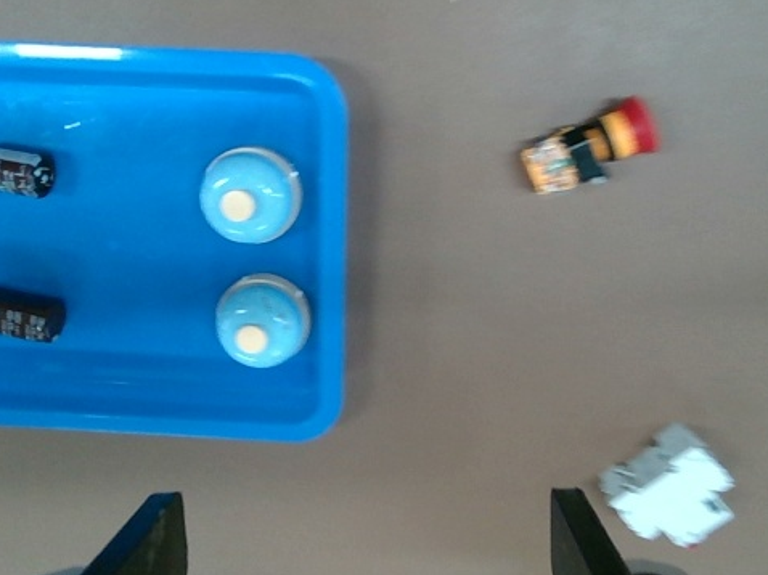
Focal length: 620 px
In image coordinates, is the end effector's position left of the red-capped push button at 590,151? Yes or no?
Yes.
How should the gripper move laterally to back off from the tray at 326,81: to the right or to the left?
right
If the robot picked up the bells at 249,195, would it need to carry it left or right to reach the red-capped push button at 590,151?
right
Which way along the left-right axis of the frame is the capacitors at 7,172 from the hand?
left
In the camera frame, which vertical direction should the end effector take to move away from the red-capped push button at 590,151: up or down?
down
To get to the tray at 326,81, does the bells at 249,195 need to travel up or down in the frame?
up
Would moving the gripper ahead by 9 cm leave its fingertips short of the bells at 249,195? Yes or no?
Yes.
